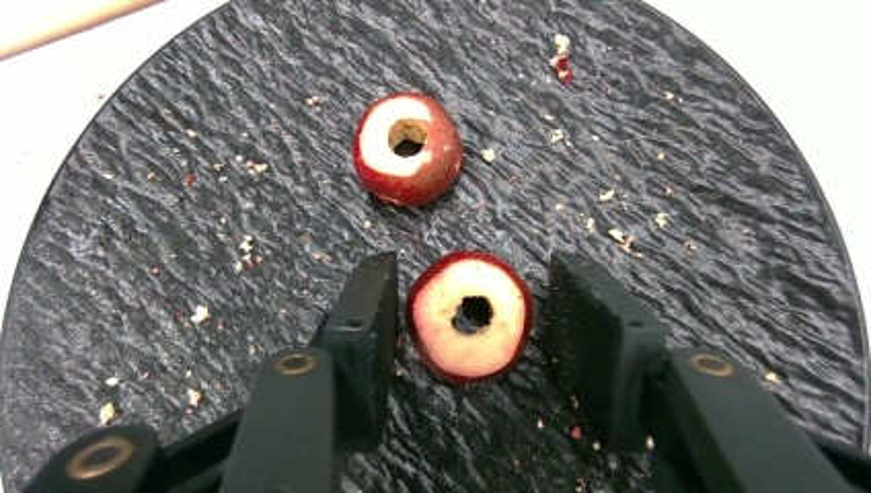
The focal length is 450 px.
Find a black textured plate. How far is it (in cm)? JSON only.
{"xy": [676, 138], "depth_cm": 11.8}
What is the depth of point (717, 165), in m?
0.114
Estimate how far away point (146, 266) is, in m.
0.127
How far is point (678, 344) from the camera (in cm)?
10.9
